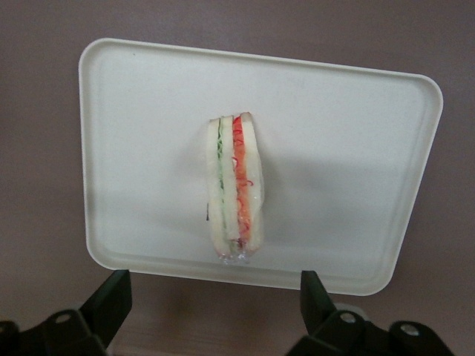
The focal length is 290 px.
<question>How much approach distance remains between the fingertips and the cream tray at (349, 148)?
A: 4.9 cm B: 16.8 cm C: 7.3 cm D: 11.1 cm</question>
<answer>B: 16.8 cm</answer>
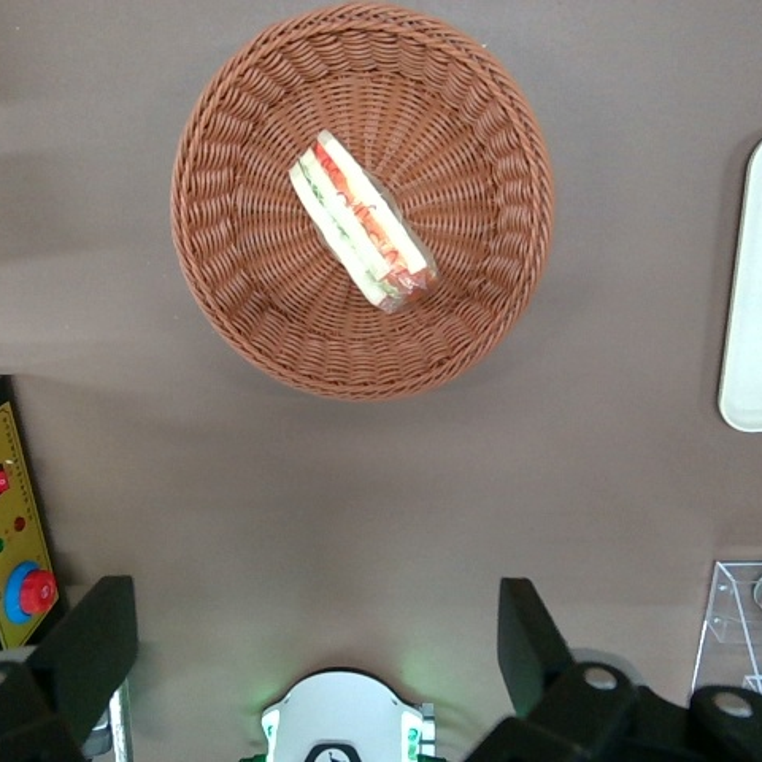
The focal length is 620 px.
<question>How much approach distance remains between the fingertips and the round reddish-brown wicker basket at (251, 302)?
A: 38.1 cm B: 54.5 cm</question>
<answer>A: 38.1 cm</answer>
